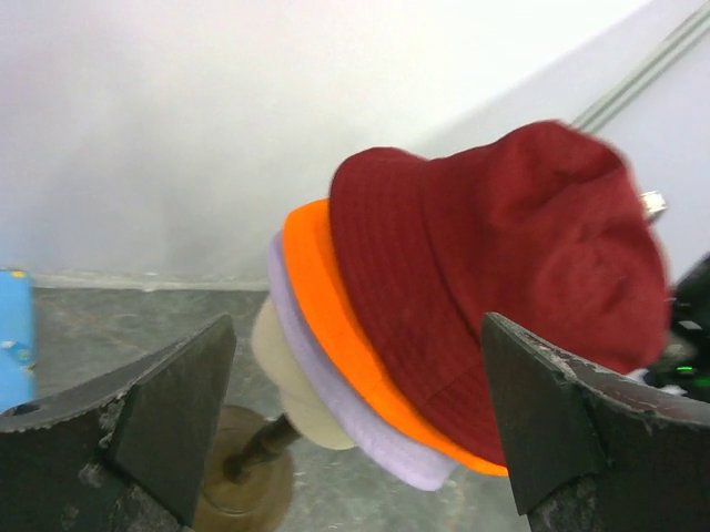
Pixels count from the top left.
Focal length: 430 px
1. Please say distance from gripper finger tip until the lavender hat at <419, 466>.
About 13.7 cm.
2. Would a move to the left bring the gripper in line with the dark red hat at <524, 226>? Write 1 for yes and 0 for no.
0
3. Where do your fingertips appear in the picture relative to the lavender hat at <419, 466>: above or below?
Above.
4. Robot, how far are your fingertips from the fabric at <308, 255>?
About 11.3 cm.
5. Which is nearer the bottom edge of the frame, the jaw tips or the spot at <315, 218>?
The jaw tips.
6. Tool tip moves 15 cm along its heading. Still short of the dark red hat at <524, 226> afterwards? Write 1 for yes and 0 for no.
0
